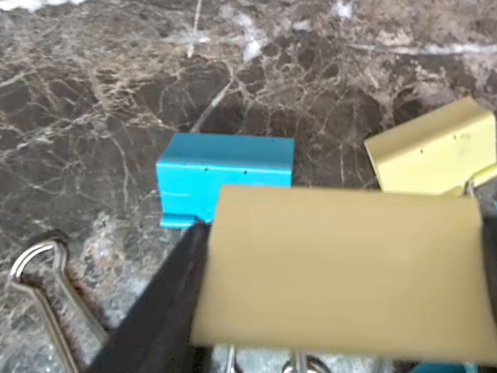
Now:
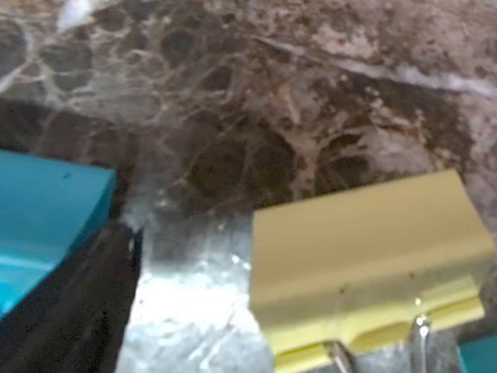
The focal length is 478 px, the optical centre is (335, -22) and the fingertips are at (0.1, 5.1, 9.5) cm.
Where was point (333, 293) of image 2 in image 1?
[417, 153]
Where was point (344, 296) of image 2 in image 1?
[423, 154]
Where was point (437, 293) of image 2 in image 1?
[474, 159]
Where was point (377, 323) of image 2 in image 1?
[448, 185]
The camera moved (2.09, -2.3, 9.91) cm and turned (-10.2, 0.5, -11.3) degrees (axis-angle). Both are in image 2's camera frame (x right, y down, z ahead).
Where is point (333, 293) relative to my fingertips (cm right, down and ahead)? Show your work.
Same point in image 1: (417, 153)
Lens distortion: small
Without the rotation = (417, 153) rotated by (10.2, -0.5, 11.3) degrees = (383, 73)
Parallax in y = 73 − 293 = -220 px
Pixels from centre = 73 − (-22) = 95 px
Depth = (focal length × move down − pixels from centre × move ahead) / parallax = (478 × (-2.3) − 95 × 9.91) / (-220) = (-1099.4 − 941.45) / (-220) = -2040.85 / (-220) = 9.3 cm
Right of the camera ≈ 0.0 cm
Down from the camera ≈ 5.7 cm
Offset = (right, down, depth) − fingertips = (0.0, 5.7, 9.3) − (0.1, 5.1, 9.5) = (-0.1, 0.6, -0.2) cm
Between the fingers? yes
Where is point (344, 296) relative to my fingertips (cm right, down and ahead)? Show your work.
Same point in image 1: (423, 154)
Lens distortion: small
Without the rotation = (423, 154) rotated by (10.2, -0.5, 11.3) degrees = (388, 75)
Parallax in y = 75 − 296 = -221 px
Pixels from centre = 75 − (-22) = 97 px
Depth = (focal length × move down − pixels from centre × move ahead) / parallax = (478 × (-2.3) − 97 × 9.91) / (-221) = (-1099.4 − 961.27) / (-221) = -2060.67 / (-221) = 9.3 cm
Right of the camera ≈ 0.2 cm
Down from the camera ≈ 5.8 cm
Offset = (right, down, depth) − fingertips = (0.2, 5.8, 9.3) − (0.1, 5.1, 9.5) = (0.1, 0.7, -0.2) cm
Between the fingers? yes
